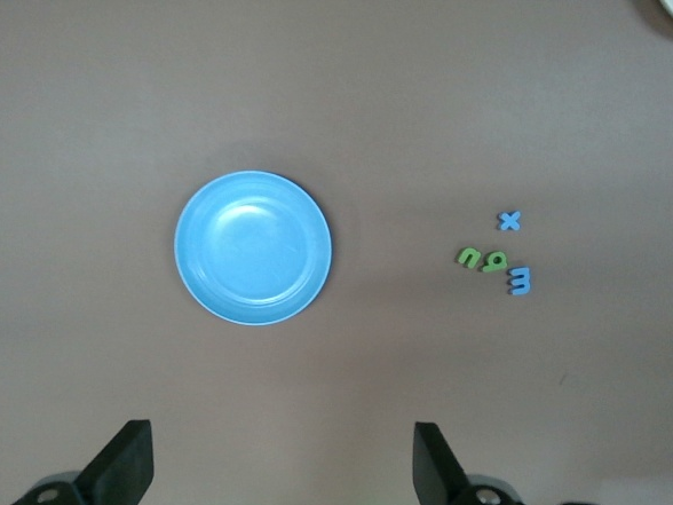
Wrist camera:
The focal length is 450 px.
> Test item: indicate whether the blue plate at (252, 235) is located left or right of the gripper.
Left.
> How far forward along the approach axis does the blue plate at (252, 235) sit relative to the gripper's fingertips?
42.6 cm.
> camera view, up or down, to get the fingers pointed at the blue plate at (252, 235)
Up.
